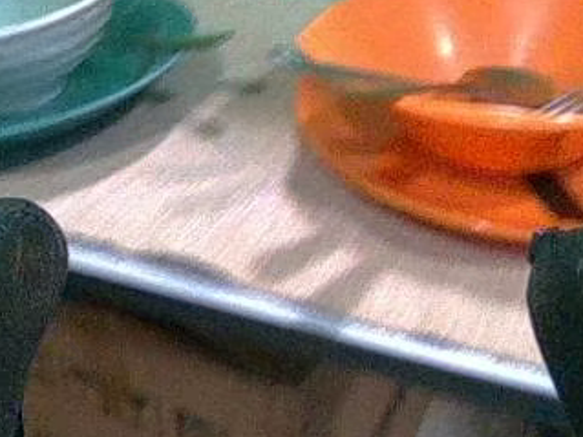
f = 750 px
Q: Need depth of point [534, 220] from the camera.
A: around 31.1 centimetres
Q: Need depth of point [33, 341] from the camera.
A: around 8.9 centimetres
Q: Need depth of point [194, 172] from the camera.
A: around 37.2 centimetres
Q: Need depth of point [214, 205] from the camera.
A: around 34.9 centimetres
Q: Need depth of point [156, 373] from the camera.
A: around 58.6 centimetres
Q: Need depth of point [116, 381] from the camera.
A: around 62.3 centimetres
